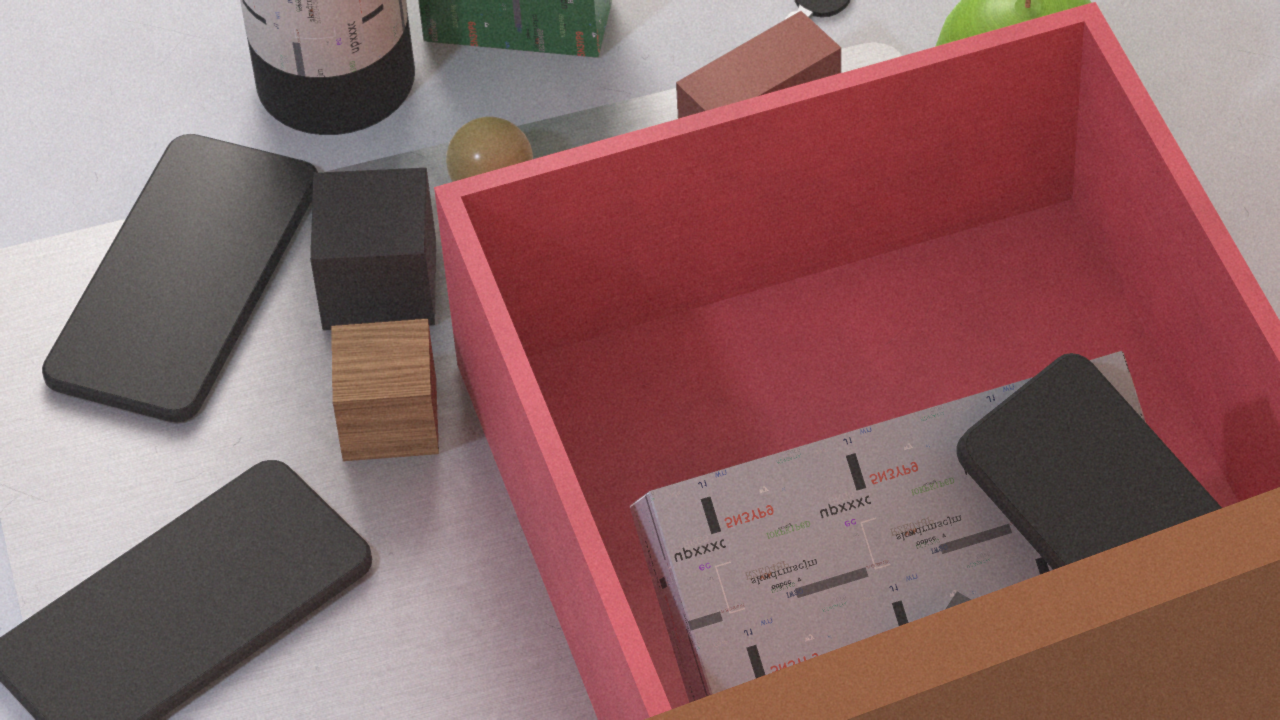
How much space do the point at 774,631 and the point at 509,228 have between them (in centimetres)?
24.0

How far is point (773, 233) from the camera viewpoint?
169.8cm

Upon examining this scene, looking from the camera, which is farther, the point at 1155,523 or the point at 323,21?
the point at 323,21

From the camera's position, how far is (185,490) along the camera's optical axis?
1.672 meters

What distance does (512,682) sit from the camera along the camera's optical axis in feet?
5.255

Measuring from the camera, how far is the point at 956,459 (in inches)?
59.64

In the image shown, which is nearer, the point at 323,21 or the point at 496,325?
the point at 496,325

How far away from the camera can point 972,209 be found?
1732mm

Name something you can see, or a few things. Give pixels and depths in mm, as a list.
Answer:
- block [384,390]: 1648 mm
- phone [181,278]: 1737 mm

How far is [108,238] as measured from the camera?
1765 millimetres

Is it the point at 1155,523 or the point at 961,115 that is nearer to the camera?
the point at 1155,523

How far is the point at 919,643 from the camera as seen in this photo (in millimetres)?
949

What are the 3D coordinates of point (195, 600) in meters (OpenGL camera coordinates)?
(-0.188, -0.102, -1.625)

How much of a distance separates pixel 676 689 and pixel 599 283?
0.196 m

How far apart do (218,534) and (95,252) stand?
182 millimetres

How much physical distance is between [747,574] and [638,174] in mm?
219

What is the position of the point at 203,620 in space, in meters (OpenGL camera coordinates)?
(-0.184, -0.110, -1.618)

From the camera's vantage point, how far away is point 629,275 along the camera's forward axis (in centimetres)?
168.7
